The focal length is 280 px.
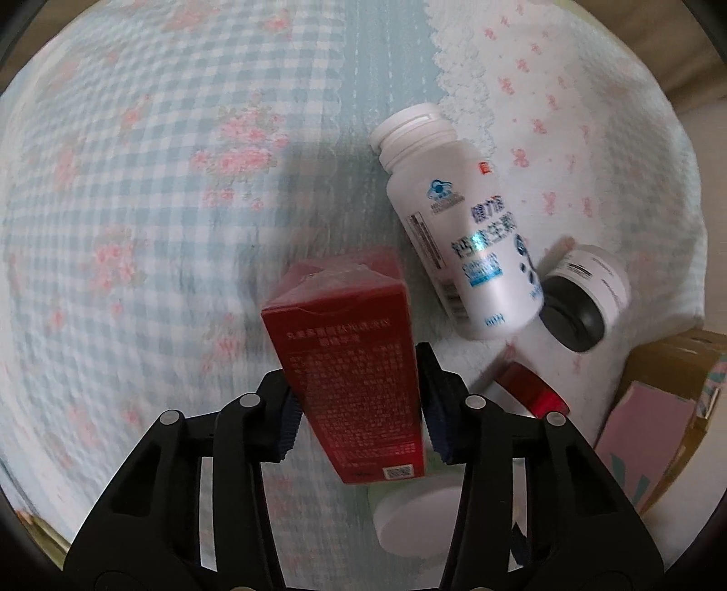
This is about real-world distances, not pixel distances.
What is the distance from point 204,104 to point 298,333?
0.153 meters

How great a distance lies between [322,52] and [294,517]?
0.343 meters

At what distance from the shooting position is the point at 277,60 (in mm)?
125

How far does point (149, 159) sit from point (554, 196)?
27.5 centimetres

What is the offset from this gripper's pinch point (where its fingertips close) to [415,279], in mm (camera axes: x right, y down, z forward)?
(31, -37, 34)

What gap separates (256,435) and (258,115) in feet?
0.511

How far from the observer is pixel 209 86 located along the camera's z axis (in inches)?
4.82

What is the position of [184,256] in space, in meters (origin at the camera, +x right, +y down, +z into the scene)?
(-0.105, -0.016, 0.141)

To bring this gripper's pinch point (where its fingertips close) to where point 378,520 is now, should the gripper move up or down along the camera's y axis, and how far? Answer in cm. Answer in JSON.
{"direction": "down", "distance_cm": 10.8}

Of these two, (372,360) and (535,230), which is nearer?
(372,360)

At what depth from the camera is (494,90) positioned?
14.3 cm

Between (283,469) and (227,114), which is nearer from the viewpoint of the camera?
(227,114)

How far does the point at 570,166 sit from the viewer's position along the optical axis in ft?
0.521

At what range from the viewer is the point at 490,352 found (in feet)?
0.573

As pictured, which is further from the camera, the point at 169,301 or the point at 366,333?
the point at 169,301

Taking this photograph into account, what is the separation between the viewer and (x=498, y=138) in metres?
0.151

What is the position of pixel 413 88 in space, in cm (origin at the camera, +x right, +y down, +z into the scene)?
(3.0, -11.7, 13.8)

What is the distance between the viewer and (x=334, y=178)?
0.475 ft

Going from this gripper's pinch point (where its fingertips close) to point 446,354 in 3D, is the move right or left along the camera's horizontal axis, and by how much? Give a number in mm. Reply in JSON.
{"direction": "right", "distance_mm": 54}

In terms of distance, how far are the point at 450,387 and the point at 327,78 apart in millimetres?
169

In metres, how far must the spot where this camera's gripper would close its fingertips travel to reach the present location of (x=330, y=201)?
0.082

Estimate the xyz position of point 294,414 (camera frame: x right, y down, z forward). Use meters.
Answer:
(-0.023, 0.045, 0.086)

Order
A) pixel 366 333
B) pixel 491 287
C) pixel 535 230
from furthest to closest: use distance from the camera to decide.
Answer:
pixel 535 230, pixel 491 287, pixel 366 333

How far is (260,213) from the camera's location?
143 mm

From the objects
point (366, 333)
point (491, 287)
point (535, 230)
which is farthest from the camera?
point (535, 230)

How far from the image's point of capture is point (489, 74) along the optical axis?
0.141m

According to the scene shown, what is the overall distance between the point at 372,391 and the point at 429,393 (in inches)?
0.80
